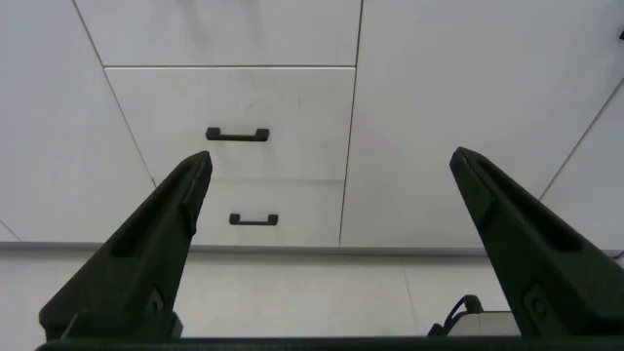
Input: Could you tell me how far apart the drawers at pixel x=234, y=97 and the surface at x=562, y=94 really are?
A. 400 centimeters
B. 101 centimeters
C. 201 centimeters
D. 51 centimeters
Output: D
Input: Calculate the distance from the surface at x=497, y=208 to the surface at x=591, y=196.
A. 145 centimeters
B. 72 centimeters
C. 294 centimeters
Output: B
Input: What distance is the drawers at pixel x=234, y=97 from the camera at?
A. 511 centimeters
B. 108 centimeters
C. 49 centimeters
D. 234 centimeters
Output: C
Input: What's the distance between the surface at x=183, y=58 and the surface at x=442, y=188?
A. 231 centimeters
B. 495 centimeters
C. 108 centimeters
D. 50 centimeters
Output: D
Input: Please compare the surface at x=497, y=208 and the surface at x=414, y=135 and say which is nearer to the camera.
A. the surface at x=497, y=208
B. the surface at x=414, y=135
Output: A
